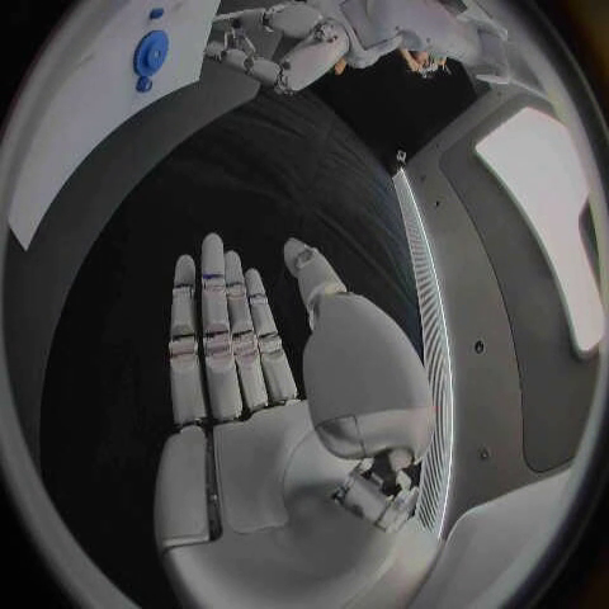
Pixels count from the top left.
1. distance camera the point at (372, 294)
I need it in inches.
36.8 inches
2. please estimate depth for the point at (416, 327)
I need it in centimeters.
110.1 centimeters
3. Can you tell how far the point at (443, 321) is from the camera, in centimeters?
122.8 centimeters
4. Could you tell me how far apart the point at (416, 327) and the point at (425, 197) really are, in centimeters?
170.1 centimeters
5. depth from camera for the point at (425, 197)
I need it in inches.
70.6 inches
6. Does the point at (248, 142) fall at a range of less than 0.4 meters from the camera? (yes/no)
No
